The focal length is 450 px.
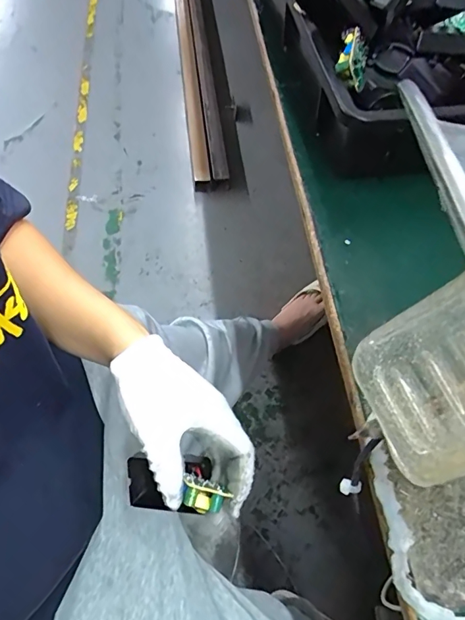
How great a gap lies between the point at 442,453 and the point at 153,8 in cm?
233.3

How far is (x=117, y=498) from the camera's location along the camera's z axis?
460 millimetres

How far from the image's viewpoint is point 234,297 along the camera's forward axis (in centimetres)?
126.0

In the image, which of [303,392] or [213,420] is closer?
[213,420]

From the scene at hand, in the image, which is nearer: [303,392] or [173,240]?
[303,392]

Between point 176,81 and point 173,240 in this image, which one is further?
point 176,81

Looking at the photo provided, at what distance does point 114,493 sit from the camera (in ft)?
1.51

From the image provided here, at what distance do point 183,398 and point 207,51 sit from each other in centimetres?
177.6

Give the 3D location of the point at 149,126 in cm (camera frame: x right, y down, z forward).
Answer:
(-29.5, -65.4, 161.1)

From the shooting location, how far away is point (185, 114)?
157.7 cm

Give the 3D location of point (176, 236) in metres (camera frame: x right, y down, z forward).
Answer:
(-0.163, -0.213, 1.307)

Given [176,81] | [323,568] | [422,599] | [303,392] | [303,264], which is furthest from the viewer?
[176,81]

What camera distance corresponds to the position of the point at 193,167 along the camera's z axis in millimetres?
1400

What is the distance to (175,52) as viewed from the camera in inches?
71.23

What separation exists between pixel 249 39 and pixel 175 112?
43.8 centimetres

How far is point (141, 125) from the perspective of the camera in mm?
1624

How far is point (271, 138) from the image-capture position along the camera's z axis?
4.953 feet

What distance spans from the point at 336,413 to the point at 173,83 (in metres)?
1.36

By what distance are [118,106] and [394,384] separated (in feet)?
5.82

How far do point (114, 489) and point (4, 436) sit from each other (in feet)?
0.58

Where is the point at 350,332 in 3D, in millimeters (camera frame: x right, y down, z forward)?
(91, 18, 350)

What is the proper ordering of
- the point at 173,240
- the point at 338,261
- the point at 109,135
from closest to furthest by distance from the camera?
the point at 338,261 → the point at 173,240 → the point at 109,135

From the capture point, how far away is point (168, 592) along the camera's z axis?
0.43m
